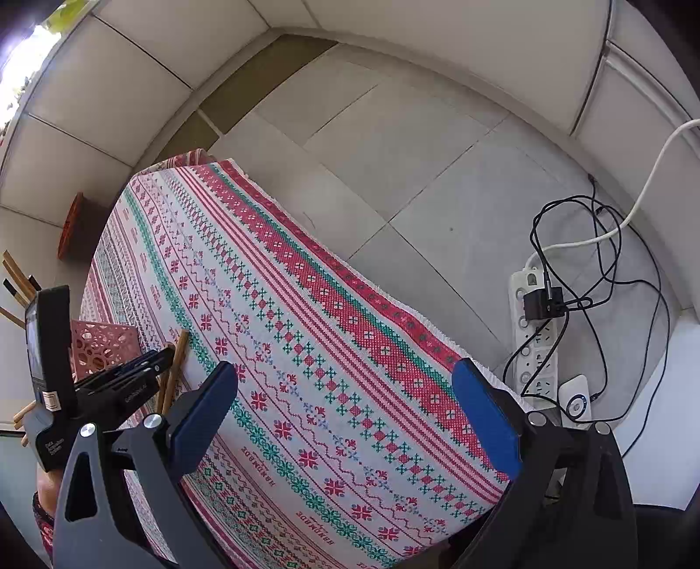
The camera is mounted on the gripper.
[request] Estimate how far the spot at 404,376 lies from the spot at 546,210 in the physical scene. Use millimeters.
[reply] 376
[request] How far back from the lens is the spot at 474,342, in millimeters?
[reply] 371
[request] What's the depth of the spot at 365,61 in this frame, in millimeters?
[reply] 544
